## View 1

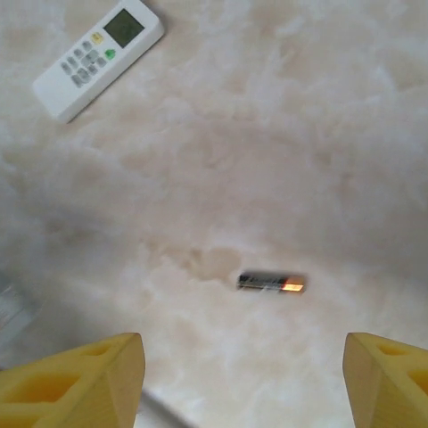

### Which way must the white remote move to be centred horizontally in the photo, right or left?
Right.

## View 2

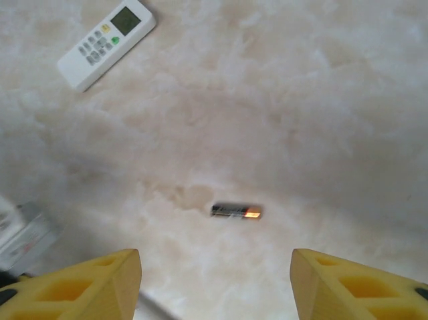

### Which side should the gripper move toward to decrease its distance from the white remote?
Left.

